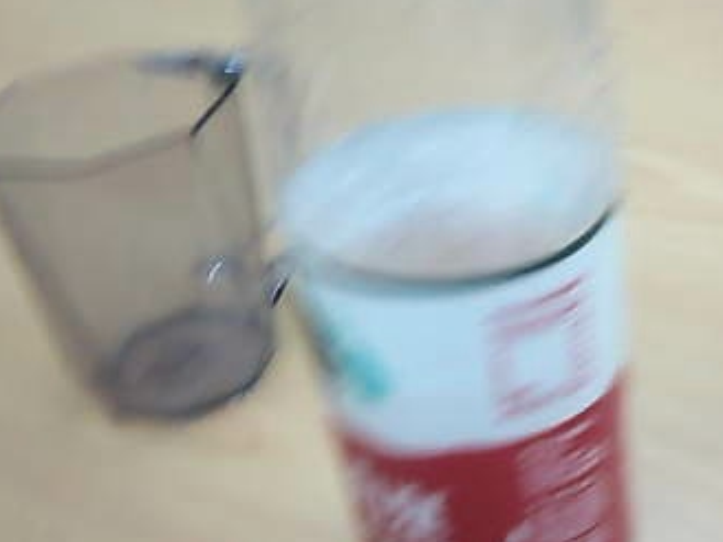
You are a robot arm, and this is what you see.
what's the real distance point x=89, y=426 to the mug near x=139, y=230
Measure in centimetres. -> Estimated: 8.5 cm.
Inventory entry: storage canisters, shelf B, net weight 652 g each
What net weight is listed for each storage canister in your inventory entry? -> 652 g
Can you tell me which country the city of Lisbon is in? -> Portugal
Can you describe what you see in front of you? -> The view is blurry and shows a see-through greyish cup on the left and a round container with a white and red label on the right. Both are on a pale, wood-like surface.
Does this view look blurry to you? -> Yes, it's blurry.
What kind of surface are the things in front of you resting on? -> A light, wood-like surface
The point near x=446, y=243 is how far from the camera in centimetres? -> 16.2 cm, roughly.
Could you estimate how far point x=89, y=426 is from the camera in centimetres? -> About 34.1 cm.
